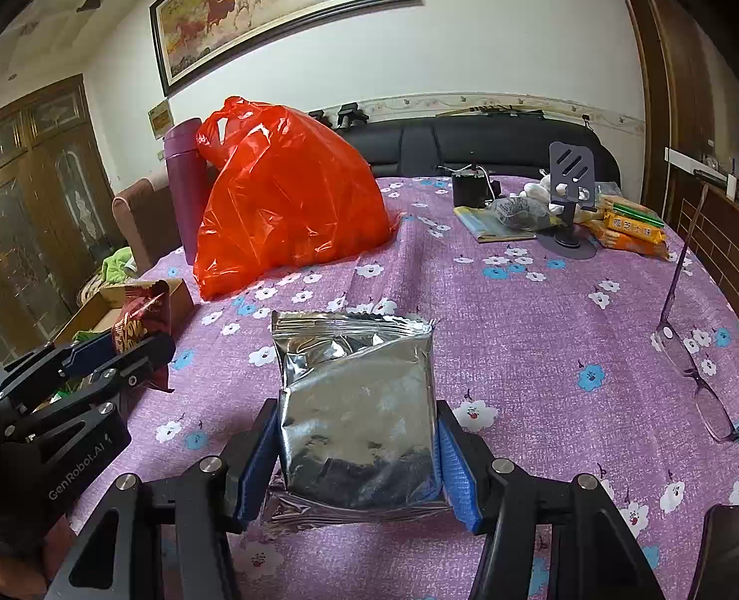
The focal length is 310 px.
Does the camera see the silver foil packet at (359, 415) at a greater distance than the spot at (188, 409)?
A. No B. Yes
A
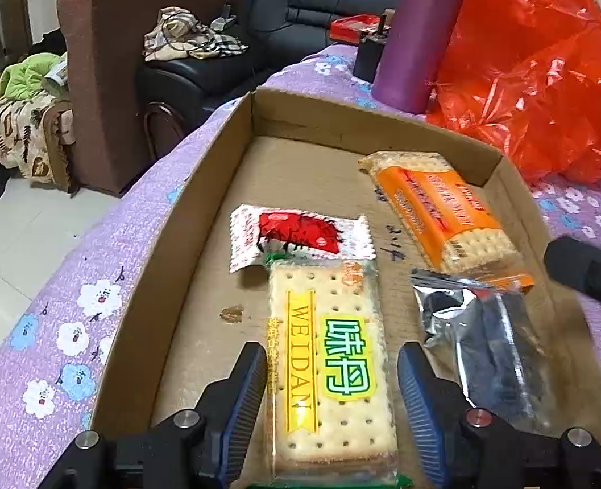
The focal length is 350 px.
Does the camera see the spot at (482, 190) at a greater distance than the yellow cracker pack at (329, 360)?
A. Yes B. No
A
